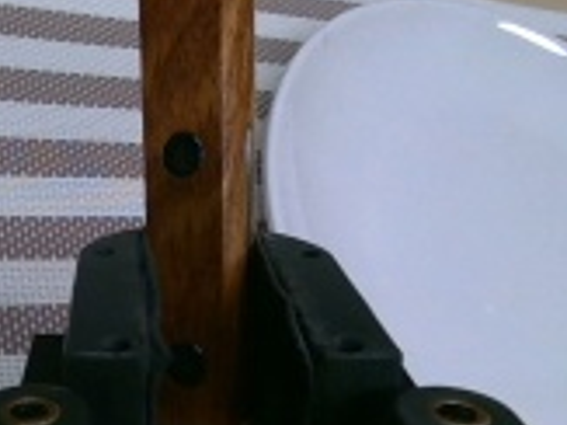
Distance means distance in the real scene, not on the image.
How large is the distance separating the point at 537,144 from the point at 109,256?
211 mm

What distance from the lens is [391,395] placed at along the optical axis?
79 millimetres

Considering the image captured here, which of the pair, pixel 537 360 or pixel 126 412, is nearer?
pixel 126 412

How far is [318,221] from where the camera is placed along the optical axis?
19.9cm

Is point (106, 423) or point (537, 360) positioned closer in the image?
point (106, 423)

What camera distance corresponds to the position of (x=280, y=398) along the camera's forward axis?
0.09 m

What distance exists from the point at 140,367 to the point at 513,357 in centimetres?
16.1

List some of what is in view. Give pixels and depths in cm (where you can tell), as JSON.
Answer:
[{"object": "knife", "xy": [193, 106]}, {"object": "white plate", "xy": [530, 245], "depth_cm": 24.4}]

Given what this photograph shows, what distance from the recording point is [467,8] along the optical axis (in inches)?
10.79

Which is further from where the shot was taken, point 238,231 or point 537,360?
point 537,360

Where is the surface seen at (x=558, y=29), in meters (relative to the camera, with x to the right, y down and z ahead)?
(0.110, -0.074, 0.341)

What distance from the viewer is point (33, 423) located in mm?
66

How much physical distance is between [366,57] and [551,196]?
7.6 cm

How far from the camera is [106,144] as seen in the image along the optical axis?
0.626 feet

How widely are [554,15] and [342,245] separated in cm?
19.5

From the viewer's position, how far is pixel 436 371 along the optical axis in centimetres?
19.7

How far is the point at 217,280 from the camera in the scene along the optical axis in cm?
9.3

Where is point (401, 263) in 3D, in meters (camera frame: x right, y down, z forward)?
(0.031, 0.014, 0.212)
